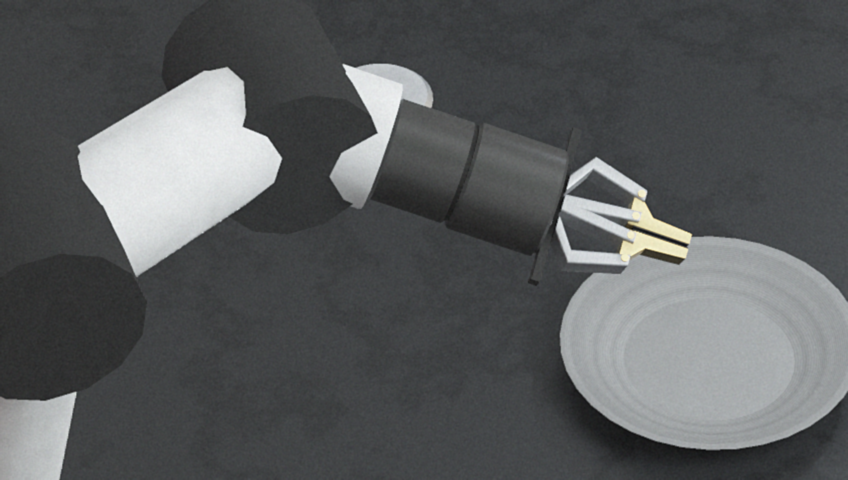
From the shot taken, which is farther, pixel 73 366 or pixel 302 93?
pixel 302 93

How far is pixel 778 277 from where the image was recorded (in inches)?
75.68

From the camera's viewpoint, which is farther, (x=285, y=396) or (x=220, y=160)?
(x=285, y=396)

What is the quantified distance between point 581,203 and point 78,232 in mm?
347

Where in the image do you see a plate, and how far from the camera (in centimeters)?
(710, 345), 189.2 centimeters

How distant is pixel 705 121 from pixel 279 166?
2.004ft

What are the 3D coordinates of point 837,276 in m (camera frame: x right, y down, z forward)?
(0.300, 0.026, 1.944)

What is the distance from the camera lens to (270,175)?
154.3 cm

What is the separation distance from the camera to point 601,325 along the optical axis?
1899 mm

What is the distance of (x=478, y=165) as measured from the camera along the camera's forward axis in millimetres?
1569

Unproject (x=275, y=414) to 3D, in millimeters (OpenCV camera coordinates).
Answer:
(-103, 122, 1865)

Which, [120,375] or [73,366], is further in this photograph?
[120,375]

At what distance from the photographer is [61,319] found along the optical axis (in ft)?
4.574

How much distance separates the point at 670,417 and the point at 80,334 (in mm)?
562

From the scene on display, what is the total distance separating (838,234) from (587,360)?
0.775 feet

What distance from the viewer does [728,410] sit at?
6.055ft

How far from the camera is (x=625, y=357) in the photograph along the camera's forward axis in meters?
1.887

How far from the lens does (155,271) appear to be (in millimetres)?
1976
